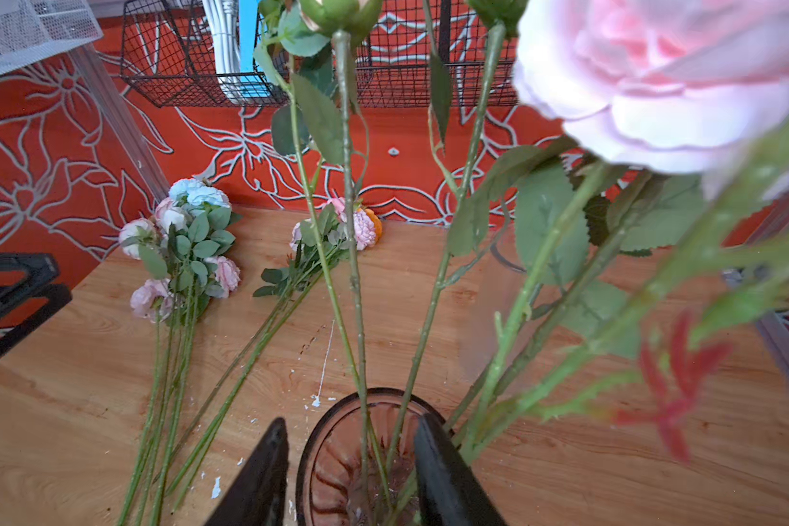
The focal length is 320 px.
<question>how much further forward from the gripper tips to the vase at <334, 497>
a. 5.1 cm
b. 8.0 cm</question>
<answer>a.</answer>
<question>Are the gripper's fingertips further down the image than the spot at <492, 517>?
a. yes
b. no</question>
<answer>b.</answer>
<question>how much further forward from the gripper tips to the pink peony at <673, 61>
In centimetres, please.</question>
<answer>0.9 cm</answer>
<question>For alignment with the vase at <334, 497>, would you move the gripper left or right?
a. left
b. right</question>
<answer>a.</answer>
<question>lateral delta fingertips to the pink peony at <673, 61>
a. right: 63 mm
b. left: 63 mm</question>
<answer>a.</answer>
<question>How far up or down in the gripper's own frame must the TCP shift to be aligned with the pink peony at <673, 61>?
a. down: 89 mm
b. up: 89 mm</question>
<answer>b.</answer>
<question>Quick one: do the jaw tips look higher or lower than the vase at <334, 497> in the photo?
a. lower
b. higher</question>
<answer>b.</answer>
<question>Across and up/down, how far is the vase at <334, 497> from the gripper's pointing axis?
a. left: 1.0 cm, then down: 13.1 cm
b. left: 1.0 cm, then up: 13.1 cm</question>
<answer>a.</answer>
